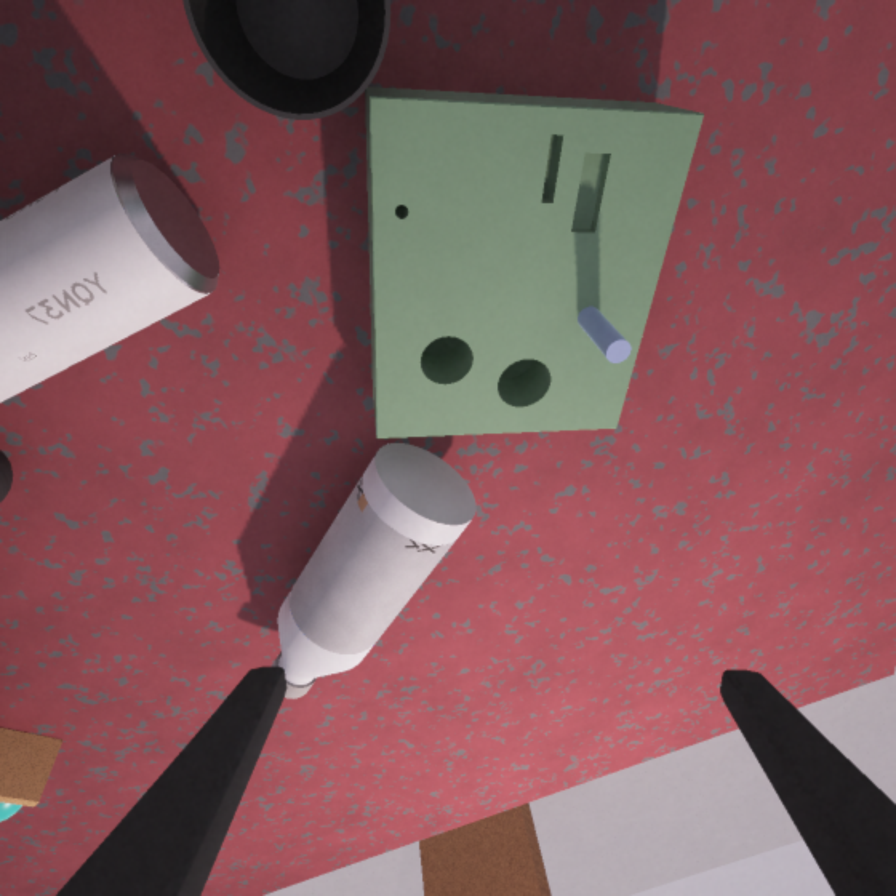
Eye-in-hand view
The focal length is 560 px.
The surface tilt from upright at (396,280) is 90°.
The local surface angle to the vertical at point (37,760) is 0°.
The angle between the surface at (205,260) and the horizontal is 90°.
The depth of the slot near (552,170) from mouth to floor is 0.6 cm.
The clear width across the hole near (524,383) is 2.5 cm.
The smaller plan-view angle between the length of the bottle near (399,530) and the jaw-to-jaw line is 57°.
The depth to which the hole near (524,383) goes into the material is 2.8 cm.
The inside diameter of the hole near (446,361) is 2.3 cm.
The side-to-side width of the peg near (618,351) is 1.0 cm.
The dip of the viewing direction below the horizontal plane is 53°.
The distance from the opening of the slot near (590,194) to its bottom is 0.5 cm.
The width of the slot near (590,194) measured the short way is 1.0 cm.
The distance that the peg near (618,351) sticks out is 3.3 cm.
